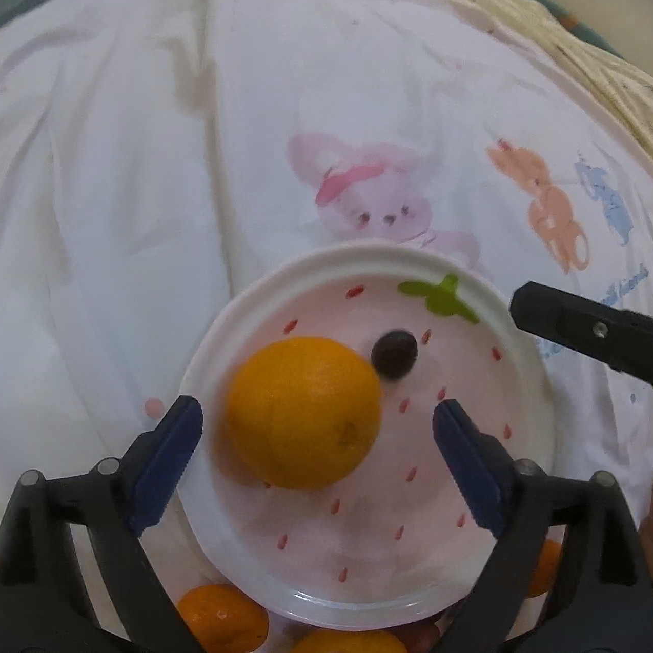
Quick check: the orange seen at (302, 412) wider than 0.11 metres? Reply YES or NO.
NO.

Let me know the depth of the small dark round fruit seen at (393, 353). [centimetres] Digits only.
14.7

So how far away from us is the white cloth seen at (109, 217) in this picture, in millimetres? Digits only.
143

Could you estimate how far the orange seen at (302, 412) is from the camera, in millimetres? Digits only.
102

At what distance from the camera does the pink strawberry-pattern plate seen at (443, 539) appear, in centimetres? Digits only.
13.1

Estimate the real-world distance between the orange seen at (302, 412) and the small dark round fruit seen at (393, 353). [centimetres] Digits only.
6.3

